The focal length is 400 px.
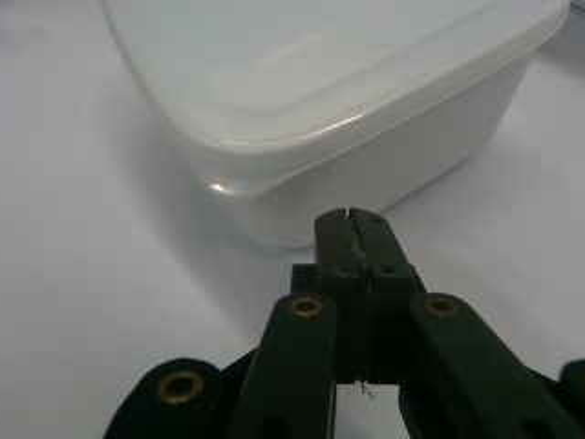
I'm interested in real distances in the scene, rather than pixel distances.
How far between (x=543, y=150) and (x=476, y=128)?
0.039 m

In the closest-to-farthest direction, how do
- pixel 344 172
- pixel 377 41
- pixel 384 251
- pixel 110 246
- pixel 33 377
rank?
pixel 384 251 → pixel 344 172 → pixel 33 377 → pixel 110 246 → pixel 377 41

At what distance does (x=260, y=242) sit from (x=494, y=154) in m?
0.102

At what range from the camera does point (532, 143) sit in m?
0.159

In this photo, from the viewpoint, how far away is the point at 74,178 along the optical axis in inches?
7.16

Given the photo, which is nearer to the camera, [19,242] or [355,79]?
[355,79]

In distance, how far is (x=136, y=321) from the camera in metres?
0.146

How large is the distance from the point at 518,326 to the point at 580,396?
0.271ft

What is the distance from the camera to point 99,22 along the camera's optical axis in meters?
0.238

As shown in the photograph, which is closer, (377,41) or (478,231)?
(478,231)

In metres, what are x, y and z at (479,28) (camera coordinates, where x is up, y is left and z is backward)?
(0.050, -0.049, -0.101)

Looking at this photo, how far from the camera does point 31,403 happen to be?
137mm

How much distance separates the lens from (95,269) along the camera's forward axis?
0.158 m

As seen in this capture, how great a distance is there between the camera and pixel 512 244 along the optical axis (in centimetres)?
14.0

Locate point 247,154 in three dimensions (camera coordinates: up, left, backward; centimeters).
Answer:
(1.5, 1.0, -9.3)

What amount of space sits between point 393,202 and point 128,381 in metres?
0.113

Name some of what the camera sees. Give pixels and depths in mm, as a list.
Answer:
- box wall (366,172): 111 mm

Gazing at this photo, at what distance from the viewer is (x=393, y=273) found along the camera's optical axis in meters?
0.077
